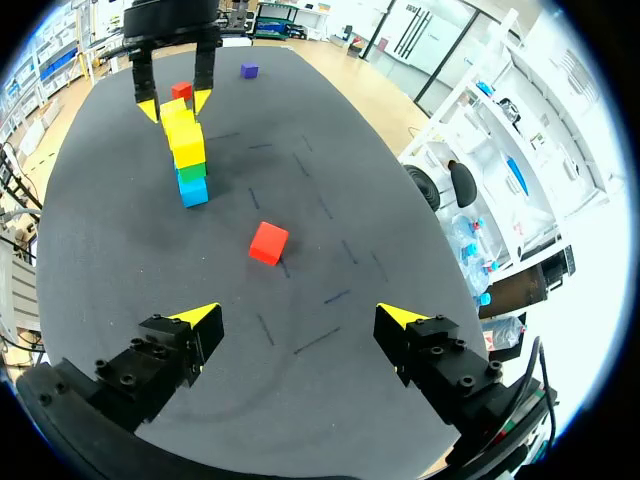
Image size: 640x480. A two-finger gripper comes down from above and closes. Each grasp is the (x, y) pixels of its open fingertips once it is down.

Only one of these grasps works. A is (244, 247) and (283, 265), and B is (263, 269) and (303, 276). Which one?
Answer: A

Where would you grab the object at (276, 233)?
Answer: [[245, 237], [289, 256]]

